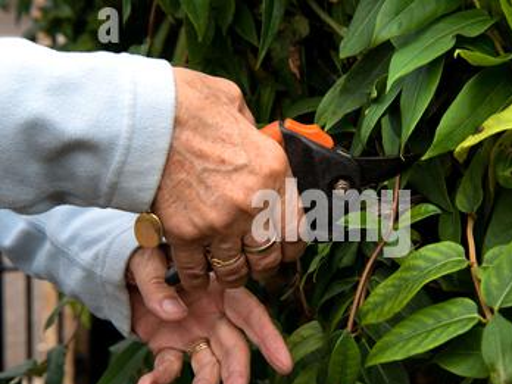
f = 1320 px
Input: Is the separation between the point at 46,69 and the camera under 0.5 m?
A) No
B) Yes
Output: A) No
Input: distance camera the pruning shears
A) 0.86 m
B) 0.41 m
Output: A) 0.86 m
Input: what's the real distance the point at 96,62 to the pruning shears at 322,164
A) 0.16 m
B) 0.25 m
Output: A) 0.16 m
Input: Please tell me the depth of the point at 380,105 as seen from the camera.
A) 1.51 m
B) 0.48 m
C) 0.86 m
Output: C) 0.86 m
